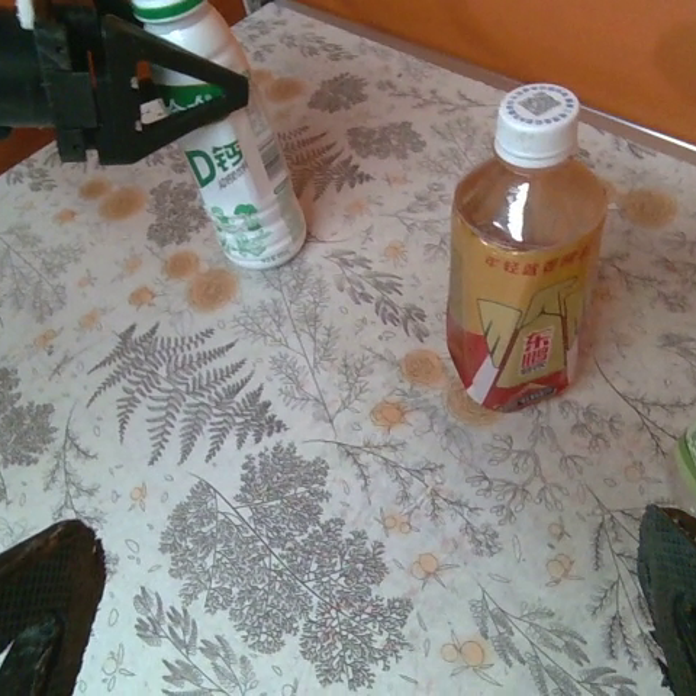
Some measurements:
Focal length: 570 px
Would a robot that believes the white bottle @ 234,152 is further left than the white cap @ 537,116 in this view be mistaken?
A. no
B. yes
A.
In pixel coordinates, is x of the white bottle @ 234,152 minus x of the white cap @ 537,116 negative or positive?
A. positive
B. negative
B.
